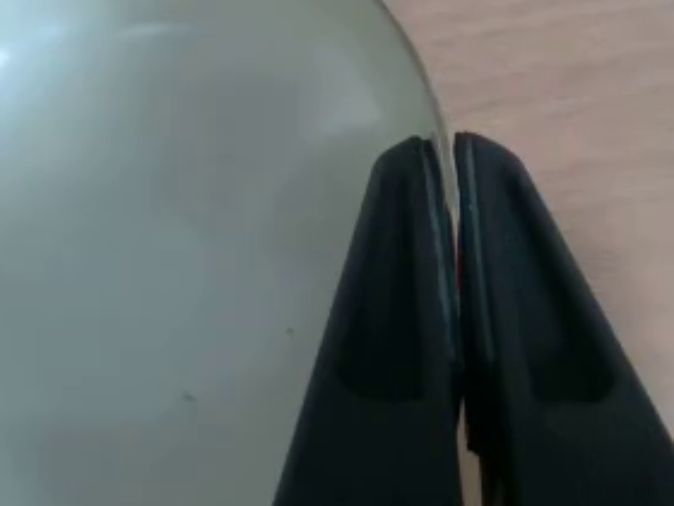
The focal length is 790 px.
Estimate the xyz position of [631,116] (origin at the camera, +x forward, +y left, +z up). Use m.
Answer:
(0.165, -0.064, 0.029)

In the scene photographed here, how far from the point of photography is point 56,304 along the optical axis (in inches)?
7.16

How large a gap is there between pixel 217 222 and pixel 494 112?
66 mm

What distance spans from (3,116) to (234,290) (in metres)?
0.073

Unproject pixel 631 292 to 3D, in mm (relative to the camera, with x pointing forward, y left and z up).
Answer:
(155, -59, -8)

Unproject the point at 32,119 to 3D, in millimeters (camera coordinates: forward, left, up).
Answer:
(189, 72, 32)

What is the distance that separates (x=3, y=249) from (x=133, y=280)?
3.3 centimetres

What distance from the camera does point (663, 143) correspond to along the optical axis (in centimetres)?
16.2

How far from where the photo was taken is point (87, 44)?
0.186 m

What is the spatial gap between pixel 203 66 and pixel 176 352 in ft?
0.211

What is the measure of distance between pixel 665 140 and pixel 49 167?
0.139 m

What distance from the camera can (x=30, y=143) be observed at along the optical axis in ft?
0.618

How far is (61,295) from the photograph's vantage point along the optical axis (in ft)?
0.597

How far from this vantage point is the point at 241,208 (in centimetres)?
17.5

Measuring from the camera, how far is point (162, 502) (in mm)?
167

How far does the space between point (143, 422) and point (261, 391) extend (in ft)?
0.088

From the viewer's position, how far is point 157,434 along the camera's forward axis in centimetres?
17.1

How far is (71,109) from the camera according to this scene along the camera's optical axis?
18.7cm
